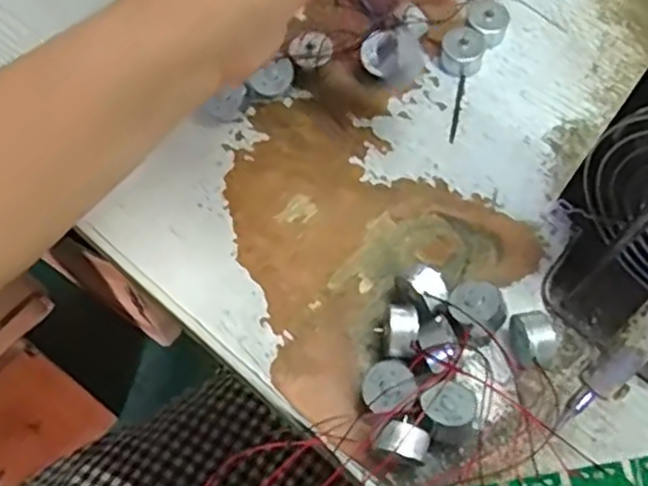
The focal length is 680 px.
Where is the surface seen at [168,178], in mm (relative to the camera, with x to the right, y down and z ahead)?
(-79, -33, 350)

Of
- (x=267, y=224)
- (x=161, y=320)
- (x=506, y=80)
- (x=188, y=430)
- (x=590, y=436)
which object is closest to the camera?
(x=590, y=436)

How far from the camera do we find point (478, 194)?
0.345 m

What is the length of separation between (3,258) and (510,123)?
253mm

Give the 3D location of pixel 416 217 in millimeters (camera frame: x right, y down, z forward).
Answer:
(46, -13, 340)

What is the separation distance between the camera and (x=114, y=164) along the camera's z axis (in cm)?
27.3

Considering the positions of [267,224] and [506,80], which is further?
[506,80]

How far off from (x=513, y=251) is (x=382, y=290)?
0.068m

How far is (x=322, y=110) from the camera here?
365 mm

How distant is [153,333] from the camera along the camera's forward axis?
3.212 feet

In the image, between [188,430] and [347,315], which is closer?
[347,315]

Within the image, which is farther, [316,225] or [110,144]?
[316,225]

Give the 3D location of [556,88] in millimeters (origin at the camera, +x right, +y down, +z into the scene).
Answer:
(126, -84, 371)

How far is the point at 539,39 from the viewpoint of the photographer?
15.05 inches

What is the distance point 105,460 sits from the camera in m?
0.482

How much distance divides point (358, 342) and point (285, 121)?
0.125 metres

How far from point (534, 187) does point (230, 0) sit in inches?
7.43

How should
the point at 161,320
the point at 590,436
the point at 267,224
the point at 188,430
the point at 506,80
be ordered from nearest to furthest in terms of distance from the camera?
1. the point at 590,436
2. the point at 267,224
3. the point at 506,80
4. the point at 188,430
5. the point at 161,320

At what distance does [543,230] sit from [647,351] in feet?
0.436

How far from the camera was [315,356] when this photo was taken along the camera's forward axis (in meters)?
0.312

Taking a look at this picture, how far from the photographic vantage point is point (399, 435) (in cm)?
27.5

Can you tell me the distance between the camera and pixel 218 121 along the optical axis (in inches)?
14.01

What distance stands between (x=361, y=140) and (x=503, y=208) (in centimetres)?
8.1
